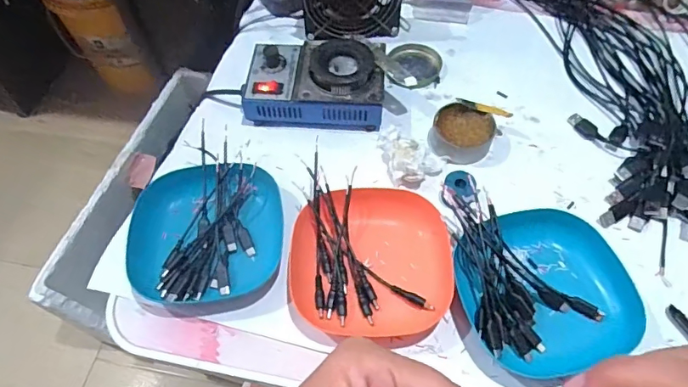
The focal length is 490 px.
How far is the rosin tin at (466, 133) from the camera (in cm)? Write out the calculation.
Opposite edges: (432, 122), (491, 144)
Real size ≈ 6.7 cm
Size in the image = √((491 - 432)² + (144 - 122)²) = 63 px
Depth = focal length · real size / size in the image = 490 · 6.7 / 63 = 52.1 cm
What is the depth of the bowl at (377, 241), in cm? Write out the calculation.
Opposite edges: (288, 263), (453, 263)
Real size ≈ 14.9 cm
Size in the image = 453 - 288 = 165 px
Depth = focal length · real size / size in the image = 490 · 14.9 / 165 = 44.2 cm
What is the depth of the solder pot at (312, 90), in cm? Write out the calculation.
Opposite edges: (246, 80), (384, 86)
Real size ≈ 15.3 cm
Size in the image = √((384 - 246)² + (86 - 80)²) = 138 px
Depth = focal length · real size / size in the image = 490 · 15.3 / 138 = 54.3 cm
